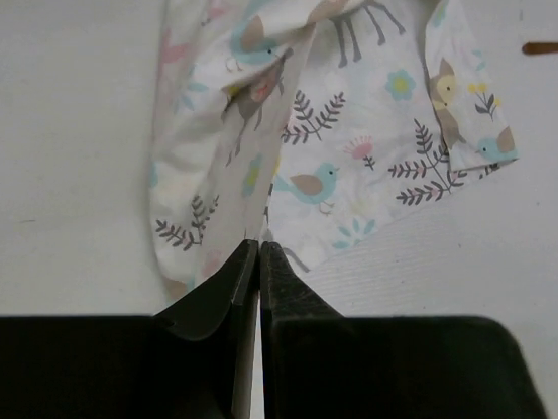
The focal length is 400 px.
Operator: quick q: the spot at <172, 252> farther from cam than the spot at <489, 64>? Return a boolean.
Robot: False
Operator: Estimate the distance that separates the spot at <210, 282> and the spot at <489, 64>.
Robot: 35.9 cm
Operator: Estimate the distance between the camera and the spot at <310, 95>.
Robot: 31.9 cm
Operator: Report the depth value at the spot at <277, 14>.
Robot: 26.2 cm
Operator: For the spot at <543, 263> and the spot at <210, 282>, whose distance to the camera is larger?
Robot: The spot at <543, 263>
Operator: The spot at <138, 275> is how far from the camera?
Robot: 28.4 cm
